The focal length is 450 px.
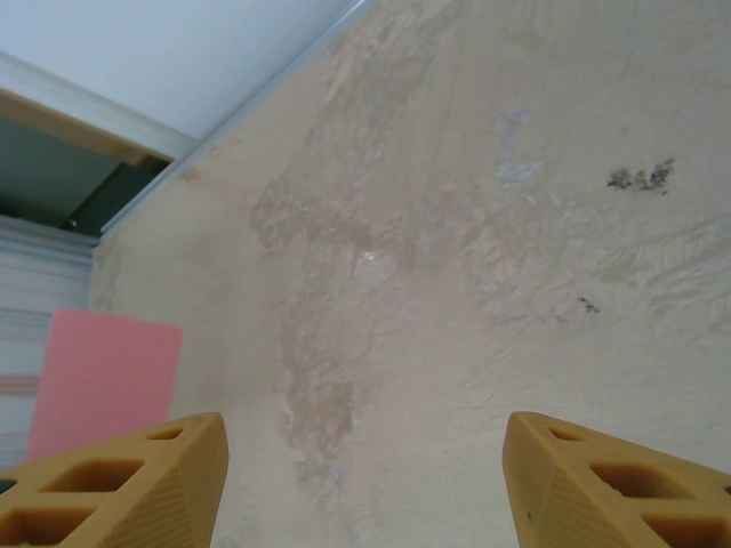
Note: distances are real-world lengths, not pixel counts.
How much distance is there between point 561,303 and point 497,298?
0.039 m

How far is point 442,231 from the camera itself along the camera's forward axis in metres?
0.318

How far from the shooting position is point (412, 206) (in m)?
0.341

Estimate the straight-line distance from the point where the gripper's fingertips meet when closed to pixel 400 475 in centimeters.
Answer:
23.2

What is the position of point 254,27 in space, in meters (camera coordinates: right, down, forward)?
(-0.127, -0.285, 0.523)

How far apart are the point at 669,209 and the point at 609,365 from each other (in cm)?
8.7

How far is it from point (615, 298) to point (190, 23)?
20.49 inches

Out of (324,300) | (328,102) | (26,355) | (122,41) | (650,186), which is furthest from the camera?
(26,355)

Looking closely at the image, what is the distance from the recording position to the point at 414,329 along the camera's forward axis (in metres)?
0.317

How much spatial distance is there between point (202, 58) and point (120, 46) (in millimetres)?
92

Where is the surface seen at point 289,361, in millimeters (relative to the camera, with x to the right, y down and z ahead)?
(-64, 79, 395)

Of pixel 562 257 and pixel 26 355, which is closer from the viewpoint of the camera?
pixel 562 257

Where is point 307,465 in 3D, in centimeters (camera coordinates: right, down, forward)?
(-4.4, 15.4, 35.6)

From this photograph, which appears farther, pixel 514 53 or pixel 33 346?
pixel 33 346

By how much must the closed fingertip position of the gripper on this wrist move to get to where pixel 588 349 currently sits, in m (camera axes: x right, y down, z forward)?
(0.121, 0.009, 0.148)

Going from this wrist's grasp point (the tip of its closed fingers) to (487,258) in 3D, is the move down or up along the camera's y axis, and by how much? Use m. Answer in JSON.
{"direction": "up", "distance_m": 0.042}

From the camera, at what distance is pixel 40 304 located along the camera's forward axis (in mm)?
742

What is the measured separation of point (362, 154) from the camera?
38.8 centimetres

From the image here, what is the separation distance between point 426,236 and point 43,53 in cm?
51.9

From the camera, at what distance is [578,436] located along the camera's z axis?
7.9 cm

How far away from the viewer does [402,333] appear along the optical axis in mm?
323

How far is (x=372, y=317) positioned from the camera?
1.127 feet

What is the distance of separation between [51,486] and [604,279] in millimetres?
253

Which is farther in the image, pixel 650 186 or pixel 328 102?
pixel 328 102

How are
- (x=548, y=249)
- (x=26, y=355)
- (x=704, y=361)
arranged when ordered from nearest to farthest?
(x=704, y=361)
(x=548, y=249)
(x=26, y=355)

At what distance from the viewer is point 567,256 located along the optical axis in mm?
259

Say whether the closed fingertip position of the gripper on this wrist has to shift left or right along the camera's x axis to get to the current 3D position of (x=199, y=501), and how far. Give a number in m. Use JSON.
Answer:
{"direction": "left", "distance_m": 0.030}
